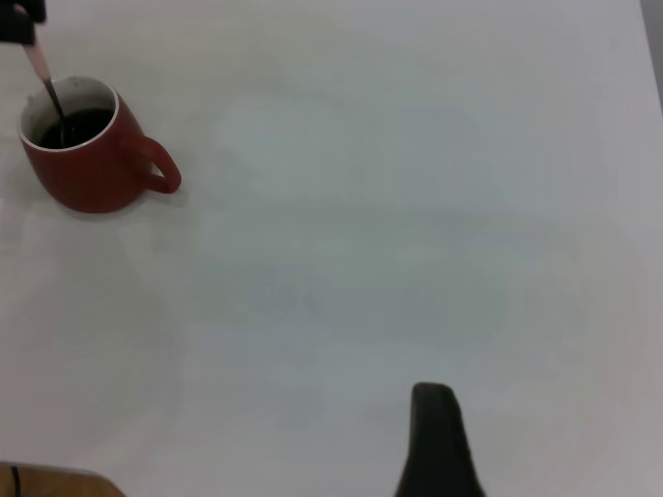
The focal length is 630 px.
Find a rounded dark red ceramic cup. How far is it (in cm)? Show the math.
Pixel: (99, 175)
Edges: (47, 191), (134, 118)
Apparent span = sqrt((134 - 47)^2 + (191 - 118)^2) = 114 px
True span: about 9.7 cm
Depth = focal length * true span / apparent span = 630 * 9.7 / 114 = 53.6 cm
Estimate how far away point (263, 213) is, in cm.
56.0
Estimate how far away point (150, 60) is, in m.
0.643
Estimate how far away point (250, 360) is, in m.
0.495
